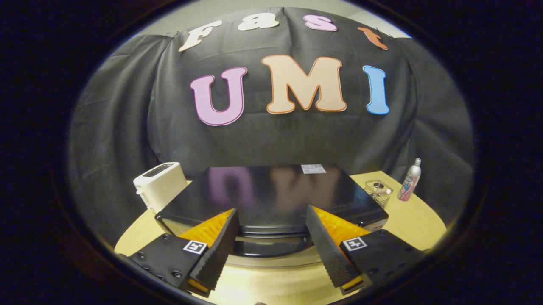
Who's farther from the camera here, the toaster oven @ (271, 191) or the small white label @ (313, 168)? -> The small white label is farther.
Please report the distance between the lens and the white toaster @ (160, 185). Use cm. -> Estimated at 33.4 centimetres.
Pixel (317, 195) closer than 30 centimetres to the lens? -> Yes
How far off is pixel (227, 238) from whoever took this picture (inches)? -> Roughly 3.7 inches from the viewpoint.
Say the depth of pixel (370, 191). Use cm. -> About 39.8 centimetres.
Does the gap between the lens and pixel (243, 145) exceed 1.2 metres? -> No
